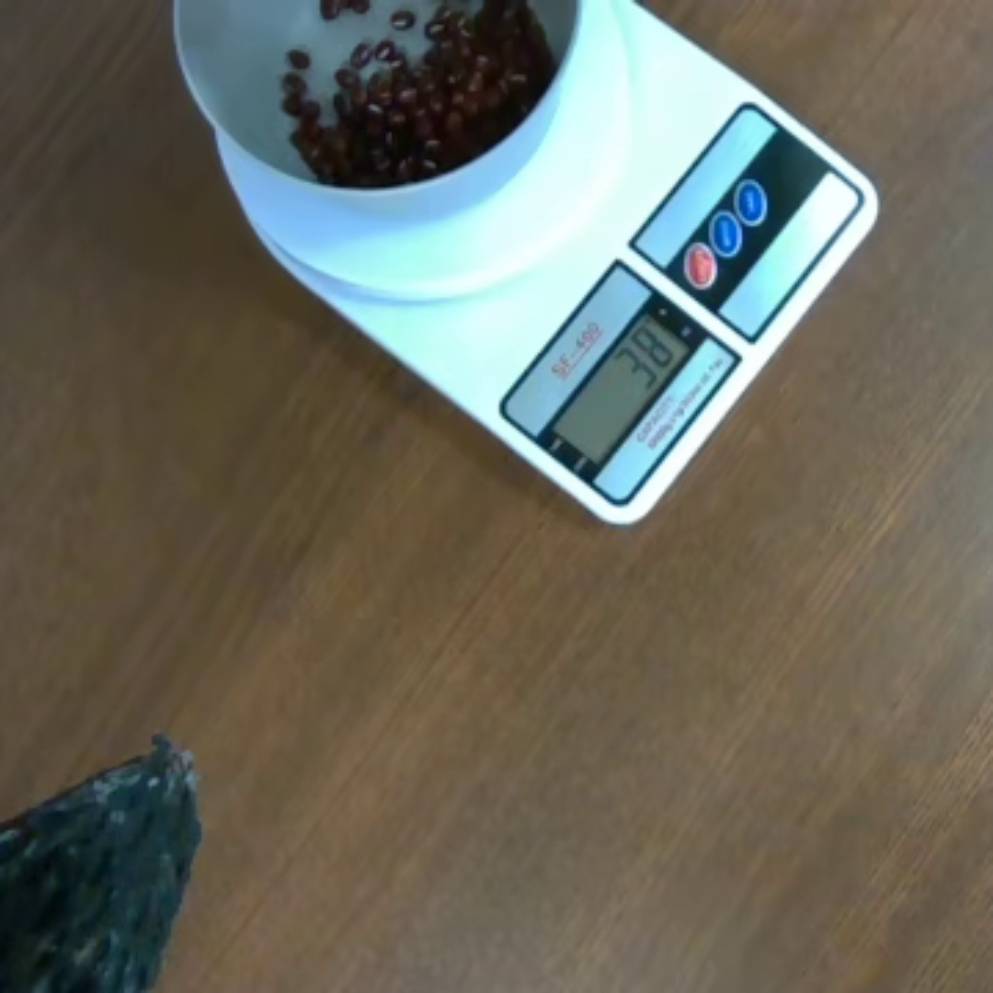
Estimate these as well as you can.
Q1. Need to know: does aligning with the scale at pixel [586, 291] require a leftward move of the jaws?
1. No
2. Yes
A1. 2.

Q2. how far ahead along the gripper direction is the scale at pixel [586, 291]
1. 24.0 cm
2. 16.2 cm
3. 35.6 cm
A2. 1.

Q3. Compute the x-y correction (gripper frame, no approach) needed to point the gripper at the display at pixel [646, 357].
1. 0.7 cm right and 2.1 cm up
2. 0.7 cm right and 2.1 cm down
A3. 2.

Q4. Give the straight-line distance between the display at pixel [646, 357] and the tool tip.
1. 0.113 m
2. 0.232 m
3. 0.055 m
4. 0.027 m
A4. 2.

